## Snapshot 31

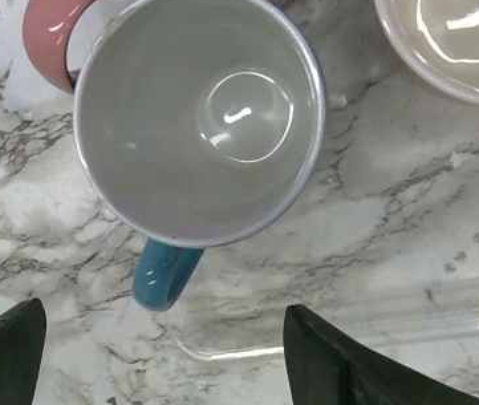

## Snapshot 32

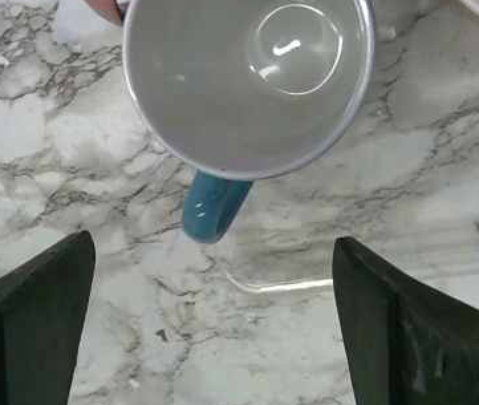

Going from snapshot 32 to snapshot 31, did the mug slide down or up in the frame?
down
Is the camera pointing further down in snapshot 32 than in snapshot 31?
yes
